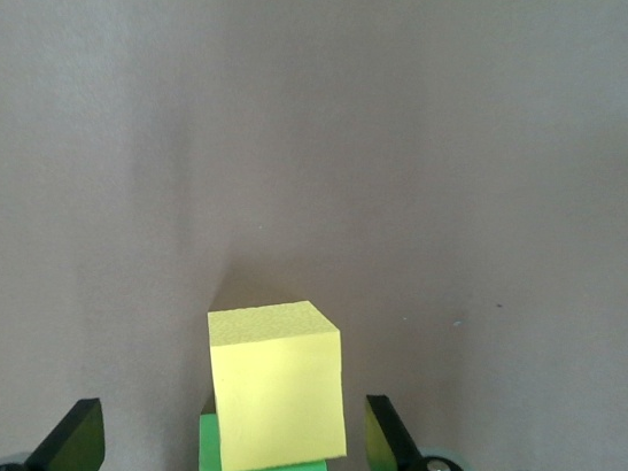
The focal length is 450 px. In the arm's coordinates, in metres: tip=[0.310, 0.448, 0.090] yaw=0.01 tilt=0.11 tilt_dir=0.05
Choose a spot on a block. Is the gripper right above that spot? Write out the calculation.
Block: pixel (277, 358)
Going straight down, the gripper lands at: (231, 381)
Error right in the picture ≈ 0.020 m
Error up in the picture ≈ 0.008 m
Picture right, in the arm's axes = (cos(yaw), sin(yaw)) = (cos(0.01), sin(0.01)) = (1.000, 0.010)
Picture up, in the arm's axes = (-sin(yaw), cos(yaw)) = (-0.010, 1.000)
Move = error right × picture right + error up × picture up = 0.020 × (1.000, 0.010) + 0.008 × (-0.010, 1.000) = (0.020, 0.008) m
New position = tip + move = (0.310, 0.448) + (0.020, 0.008) = (0.330, 0.456) m
Length of the move = √(0.020² + 0.008²) = 0.022 m
Lined up (within 0.02 m)? 0.022 ≥ 0.02, so no
